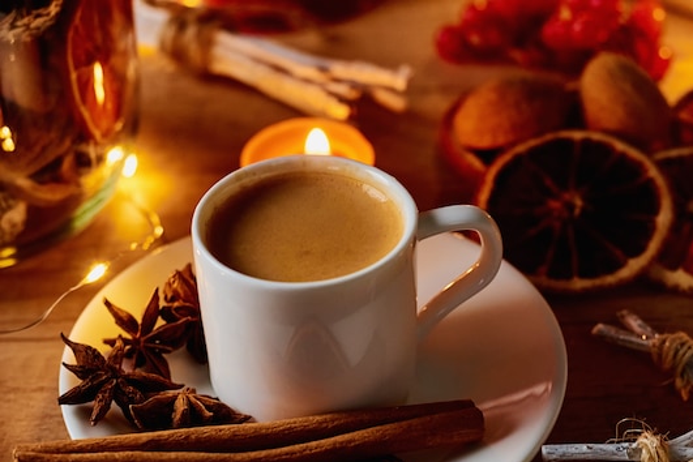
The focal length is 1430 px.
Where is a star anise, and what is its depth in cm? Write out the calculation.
Pixel: (108, 380)
Edges: (63, 366), (180, 386)
Span in the image = sqrt((180 - 63)^2 + (386 - 366)^2) = 119 px
Actual span ≈ 3.2 cm
Depth = focal length * actual span / span in the image = 1430 * 3.2 / 119 = 38.5 cm
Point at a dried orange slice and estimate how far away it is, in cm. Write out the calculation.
Pixel: (578, 209)
Edges: (479, 191), (667, 227)
Span in the image = sqrt((667 - 479)^2 + (227 - 191)^2) = 191 px
Actual span ≈ 6.1 cm
Depth = focal length * actual span / span in the image = 1430 * 6.1 / 191 = 45.7 cm
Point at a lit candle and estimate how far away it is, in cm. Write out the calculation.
Pixel: (308, 141)
Edges: (244, 145), (367, 140)
Span in the image = sqrt((367 - 244)^2 + (145 - 140)^2) = 123 px
Actual span ≈ 4.3 cm
Depth = focal length * actual span / span in the image = 1430 * 4.3 / 123 = 50.0 cm
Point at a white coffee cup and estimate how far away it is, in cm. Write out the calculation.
Pixel: (330, 312)
Edges: (208, 354), (500, 236)
Span in the image = sqrt((500 - 208)^2 + (354 - 236)^2) = 315 px
Actual span ≈ 8.1 cm
Depth = focal length * actual span / span in the image = 1430 * 8.1 / 315 = 36.8 cm
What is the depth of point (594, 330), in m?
0.431
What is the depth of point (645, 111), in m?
0.481
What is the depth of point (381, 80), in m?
0.538
